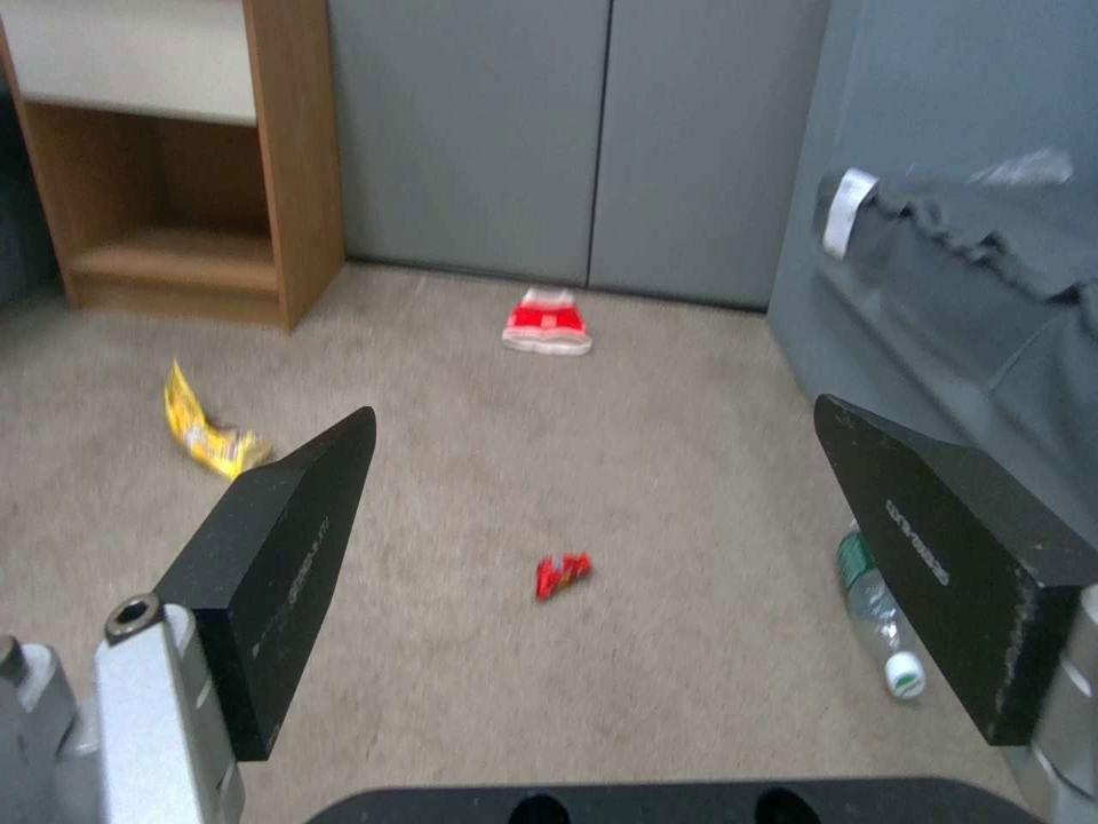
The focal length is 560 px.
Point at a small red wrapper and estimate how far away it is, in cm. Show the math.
Location: (558, 570)
Edge pixels: (535, 585), (585, 554)
Size in pixels = sqrt((585 - 535)**2 + (585 - 554)**2) = 59 px
Real size ~ 6.6 cm
Distance = focal length * real size / size in pixels = 560 * 6.6 / 59 = 62.6 cm
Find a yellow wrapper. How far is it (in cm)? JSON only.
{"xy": [223, 450], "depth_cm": 68.2}
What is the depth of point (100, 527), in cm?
61.4
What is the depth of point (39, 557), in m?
0.577
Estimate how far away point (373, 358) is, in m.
0.909
